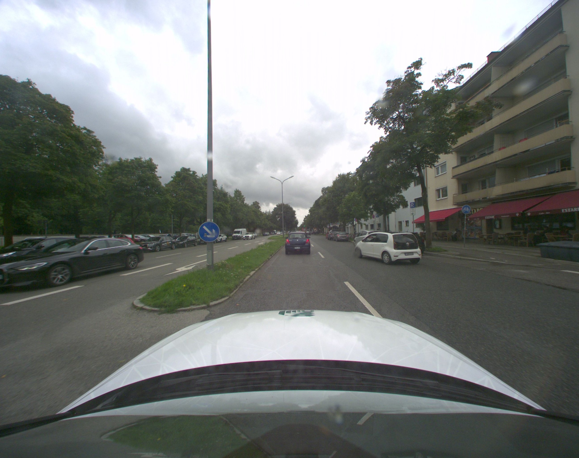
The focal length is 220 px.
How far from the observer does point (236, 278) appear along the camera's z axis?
6.02m

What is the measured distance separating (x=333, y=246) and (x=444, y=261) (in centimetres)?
1100

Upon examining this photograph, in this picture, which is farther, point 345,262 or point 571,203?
point 571,203

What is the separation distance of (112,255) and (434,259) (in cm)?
1486

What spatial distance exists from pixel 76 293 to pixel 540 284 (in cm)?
1268

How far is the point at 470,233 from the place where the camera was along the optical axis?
20.9m

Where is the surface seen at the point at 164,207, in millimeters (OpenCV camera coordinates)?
(-13368, -2102, 22538)

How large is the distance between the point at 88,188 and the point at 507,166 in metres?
32.2

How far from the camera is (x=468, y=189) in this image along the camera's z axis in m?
21.9

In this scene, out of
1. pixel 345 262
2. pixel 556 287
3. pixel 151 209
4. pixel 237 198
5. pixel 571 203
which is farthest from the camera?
pixel 237 198

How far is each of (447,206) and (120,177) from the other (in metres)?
32.5

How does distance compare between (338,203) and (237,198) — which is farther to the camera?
(237,198)

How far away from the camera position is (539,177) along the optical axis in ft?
46.7

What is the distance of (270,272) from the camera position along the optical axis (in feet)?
26.4

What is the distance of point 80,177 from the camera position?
14.5m

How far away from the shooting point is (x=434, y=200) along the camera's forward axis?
1016 inches

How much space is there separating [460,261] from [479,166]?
13.6 meters

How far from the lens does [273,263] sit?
10.2 m

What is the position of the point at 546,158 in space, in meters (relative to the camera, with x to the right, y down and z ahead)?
(17.87, -4.79, 15.30)

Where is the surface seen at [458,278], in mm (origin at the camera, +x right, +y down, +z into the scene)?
(5142, 1575, 6769)

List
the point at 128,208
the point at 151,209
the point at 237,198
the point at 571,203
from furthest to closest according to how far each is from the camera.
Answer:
the point at 237,198 > the point at 128,208 > the point at 151,209 > the point at 571,203

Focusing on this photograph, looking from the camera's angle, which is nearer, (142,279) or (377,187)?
(142,279)

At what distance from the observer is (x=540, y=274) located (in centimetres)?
724
